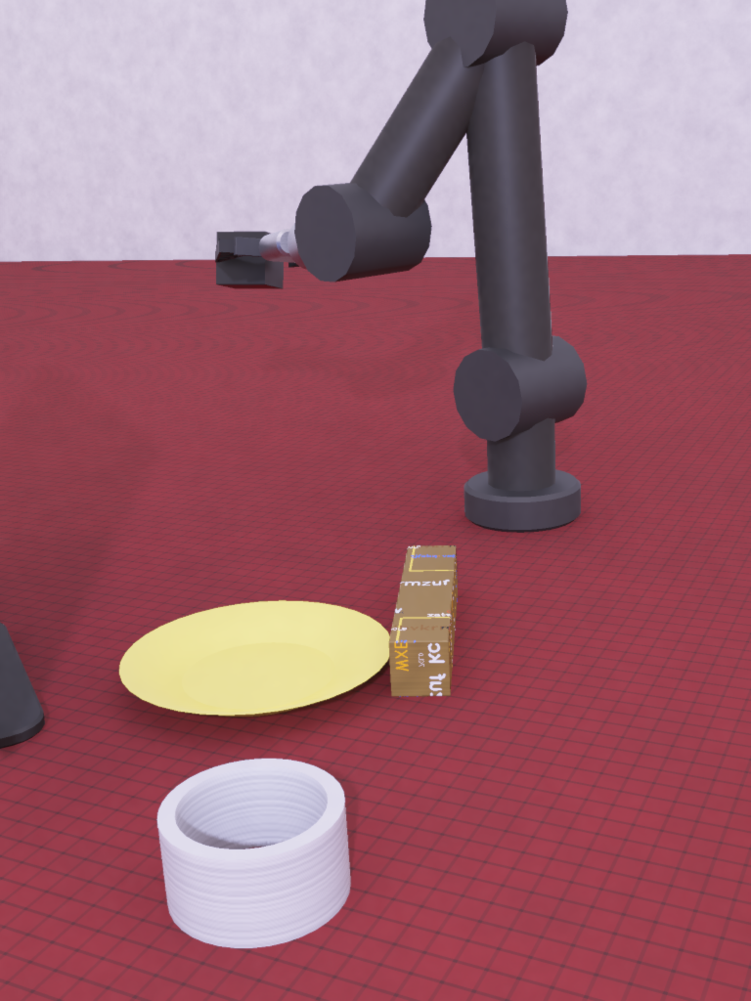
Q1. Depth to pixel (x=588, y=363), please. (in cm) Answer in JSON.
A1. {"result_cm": 190.6}

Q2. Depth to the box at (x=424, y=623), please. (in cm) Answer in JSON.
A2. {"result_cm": 81.4}

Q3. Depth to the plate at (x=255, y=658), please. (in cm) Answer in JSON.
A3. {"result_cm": 86.2}

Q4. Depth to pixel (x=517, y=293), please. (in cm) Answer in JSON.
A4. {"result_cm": 107.2}

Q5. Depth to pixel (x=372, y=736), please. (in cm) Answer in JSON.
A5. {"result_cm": 74.7}

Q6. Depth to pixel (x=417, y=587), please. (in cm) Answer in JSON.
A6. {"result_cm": 87.8}

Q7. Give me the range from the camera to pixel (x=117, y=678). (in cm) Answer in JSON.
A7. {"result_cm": 85.1}

